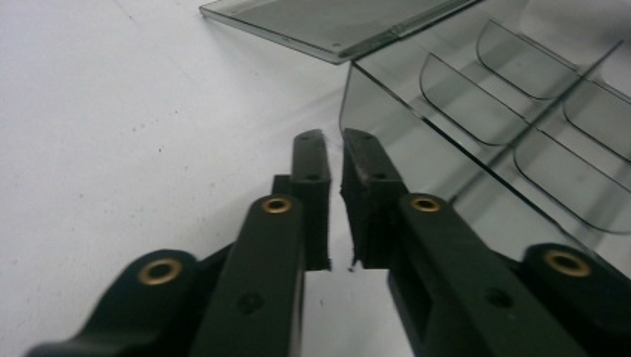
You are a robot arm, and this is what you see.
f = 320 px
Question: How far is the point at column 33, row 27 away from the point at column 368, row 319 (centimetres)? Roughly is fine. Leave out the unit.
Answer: 23

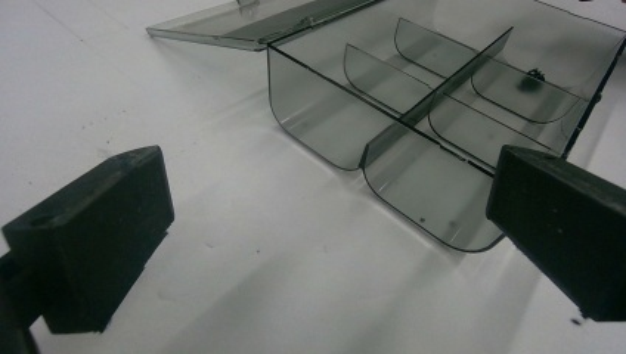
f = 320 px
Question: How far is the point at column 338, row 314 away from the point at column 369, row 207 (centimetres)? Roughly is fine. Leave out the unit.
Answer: 5

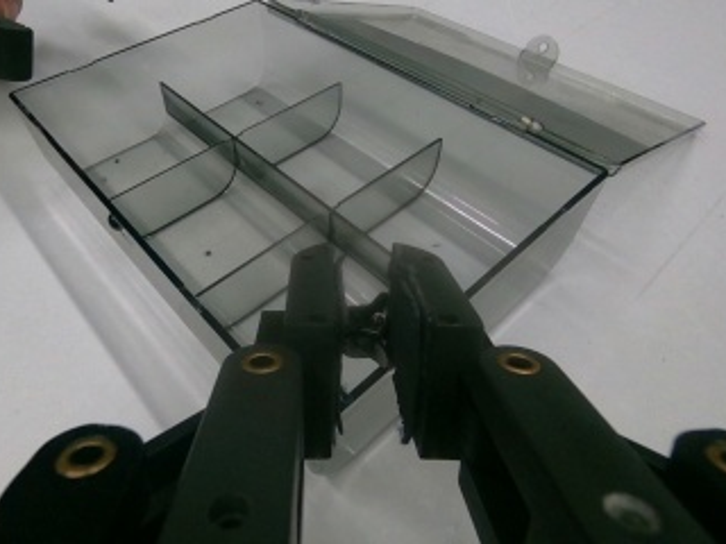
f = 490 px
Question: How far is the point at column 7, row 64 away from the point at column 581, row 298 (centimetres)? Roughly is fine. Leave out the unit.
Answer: 24

